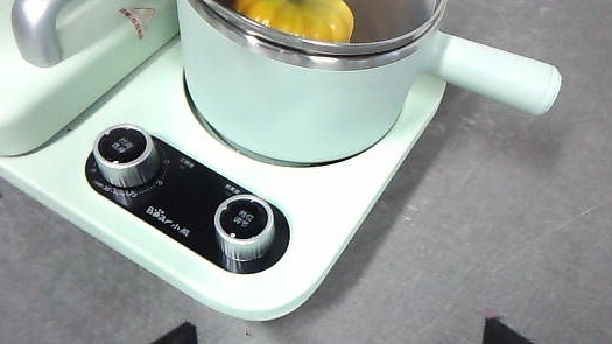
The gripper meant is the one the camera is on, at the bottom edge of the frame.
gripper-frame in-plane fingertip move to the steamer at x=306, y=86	left: 17 mm; up: 34 mm
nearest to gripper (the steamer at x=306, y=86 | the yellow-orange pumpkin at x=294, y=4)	the steamer
